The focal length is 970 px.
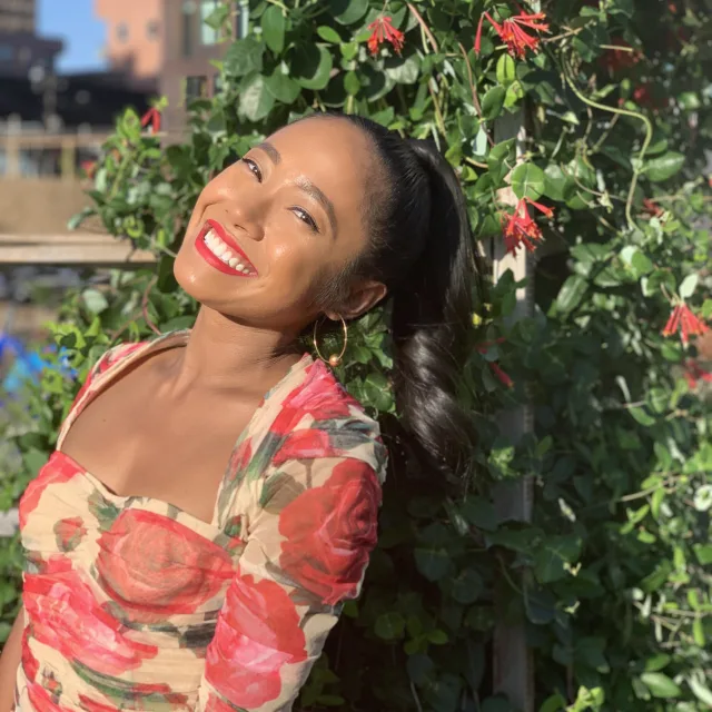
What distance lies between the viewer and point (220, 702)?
1.02 metres

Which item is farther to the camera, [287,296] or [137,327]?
[137,327]

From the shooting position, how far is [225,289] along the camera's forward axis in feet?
3.73

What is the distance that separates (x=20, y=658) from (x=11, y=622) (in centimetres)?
51

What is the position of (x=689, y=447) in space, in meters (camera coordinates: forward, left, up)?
(2.04, -0.70, -0.19)

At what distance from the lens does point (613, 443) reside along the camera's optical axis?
6.14ft

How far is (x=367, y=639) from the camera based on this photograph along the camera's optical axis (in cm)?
173

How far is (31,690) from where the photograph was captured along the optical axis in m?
1.19

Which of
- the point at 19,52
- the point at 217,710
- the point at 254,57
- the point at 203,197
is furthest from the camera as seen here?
the point at 19,52

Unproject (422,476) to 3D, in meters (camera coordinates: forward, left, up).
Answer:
(1.57, -0.11, -0.19)

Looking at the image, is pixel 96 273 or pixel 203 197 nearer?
pixel 203 197

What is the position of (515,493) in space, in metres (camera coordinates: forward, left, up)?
(1.67, -0.27, -0.24)

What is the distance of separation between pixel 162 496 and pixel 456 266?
50cm

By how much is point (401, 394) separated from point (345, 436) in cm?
38

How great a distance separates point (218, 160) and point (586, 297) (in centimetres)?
73

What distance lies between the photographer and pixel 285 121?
1.72 m

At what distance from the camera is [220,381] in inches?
49.3

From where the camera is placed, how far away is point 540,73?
1.56 m

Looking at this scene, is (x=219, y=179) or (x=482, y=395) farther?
(x=482, y=395)

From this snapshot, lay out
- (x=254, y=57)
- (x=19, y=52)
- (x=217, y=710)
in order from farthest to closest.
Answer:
(x=19, y=52), (x=254, y=57), (x=217, y=710)

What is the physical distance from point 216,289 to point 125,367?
11.1 inches

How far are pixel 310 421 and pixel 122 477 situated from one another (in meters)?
0.27

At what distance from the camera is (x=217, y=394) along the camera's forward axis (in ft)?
4.07
